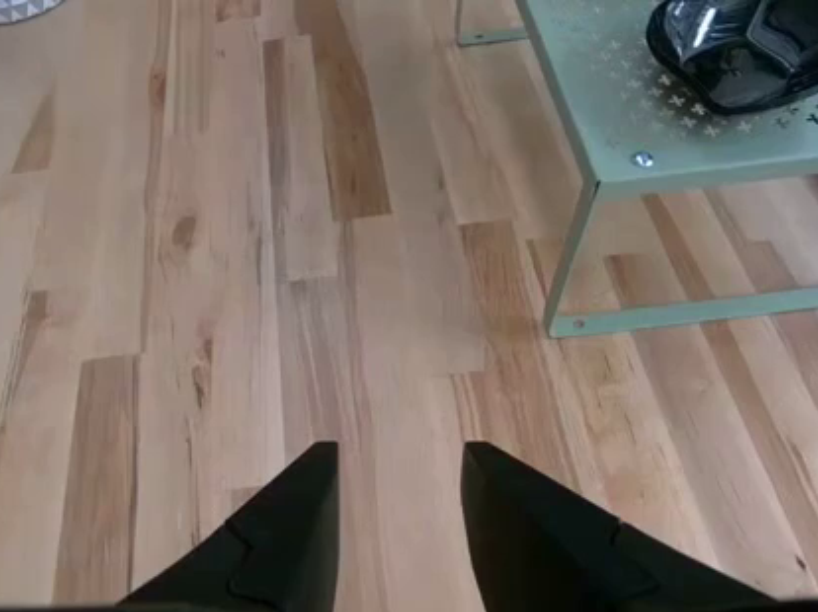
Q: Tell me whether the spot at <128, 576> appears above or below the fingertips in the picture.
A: Below
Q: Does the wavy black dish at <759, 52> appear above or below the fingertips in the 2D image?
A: Above
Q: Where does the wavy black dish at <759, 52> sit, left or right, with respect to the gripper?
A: Right
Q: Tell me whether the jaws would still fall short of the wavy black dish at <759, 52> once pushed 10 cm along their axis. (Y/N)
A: Y
